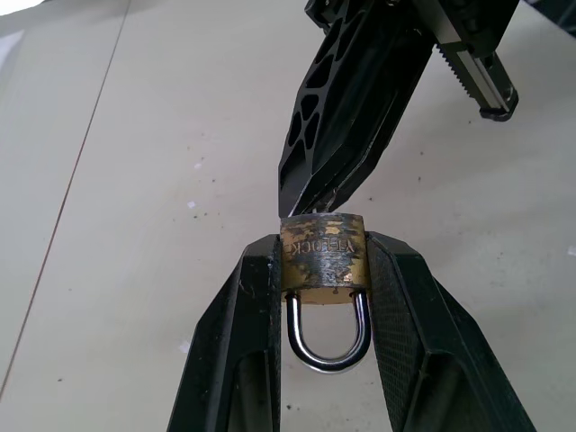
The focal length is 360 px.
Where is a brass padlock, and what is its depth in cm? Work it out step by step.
Position in the image: (325, 260)
Edge pixels: (324, 213), (327, 372)
Apparent size = √((327 − 324)² + (372 − 213)²) = 159 px
Actual size ≈ 4.0 cm
Depth = focal length × actual size ÷ apparent size = 360 × 4.0 ÷ 159 = 9.1 cm
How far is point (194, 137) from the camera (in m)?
0.271
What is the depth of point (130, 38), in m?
0.409
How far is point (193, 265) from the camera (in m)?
0.202
